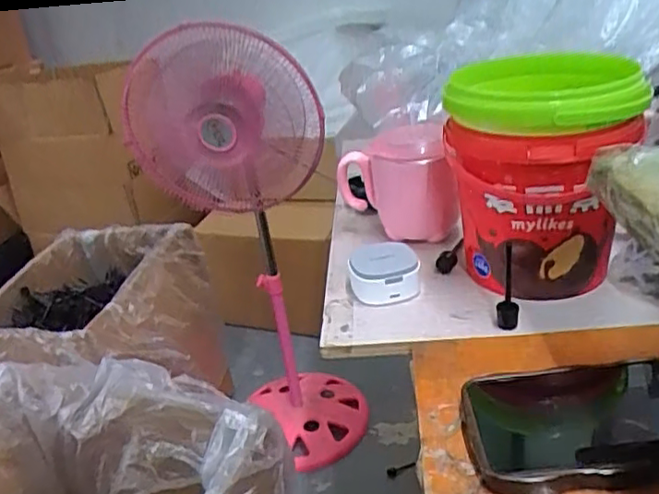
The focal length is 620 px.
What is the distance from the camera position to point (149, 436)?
2.560 feet

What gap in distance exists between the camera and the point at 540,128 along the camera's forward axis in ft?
1.28

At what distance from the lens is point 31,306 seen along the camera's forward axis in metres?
1.27

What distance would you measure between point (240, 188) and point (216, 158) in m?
0.08

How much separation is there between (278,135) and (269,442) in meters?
0.64

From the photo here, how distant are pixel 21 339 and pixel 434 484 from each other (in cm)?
90.5

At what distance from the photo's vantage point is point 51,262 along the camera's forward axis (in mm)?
1370

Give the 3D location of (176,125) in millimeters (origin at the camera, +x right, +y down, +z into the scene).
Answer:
(-257, -204, 1044)

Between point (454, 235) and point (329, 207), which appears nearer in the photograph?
point (454, 235)

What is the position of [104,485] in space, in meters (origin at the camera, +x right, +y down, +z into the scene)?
(-0.293, 0.311, 0.809)

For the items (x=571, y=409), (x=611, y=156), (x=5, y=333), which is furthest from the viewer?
(x=5, y=333)

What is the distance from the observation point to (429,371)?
40.2cm

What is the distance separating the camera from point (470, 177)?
1.413ft

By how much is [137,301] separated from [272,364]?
1.782 ft

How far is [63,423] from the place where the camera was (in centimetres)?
81.1

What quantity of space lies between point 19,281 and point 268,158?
62.3cm

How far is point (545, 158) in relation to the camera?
398 mm

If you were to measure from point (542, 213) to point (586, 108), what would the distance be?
7.4 centimetres

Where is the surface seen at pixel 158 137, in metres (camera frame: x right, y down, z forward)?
(-0.296, -0.189, 1.074)

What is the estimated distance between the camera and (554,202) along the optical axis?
413 millimetres

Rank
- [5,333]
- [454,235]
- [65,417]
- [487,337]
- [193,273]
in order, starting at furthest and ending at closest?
[193,273]
[5,333]
[65,417]
[454,235]
[487,337]

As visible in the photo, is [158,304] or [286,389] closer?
[158,304]

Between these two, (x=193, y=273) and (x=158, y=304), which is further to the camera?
(x=193, y=273)
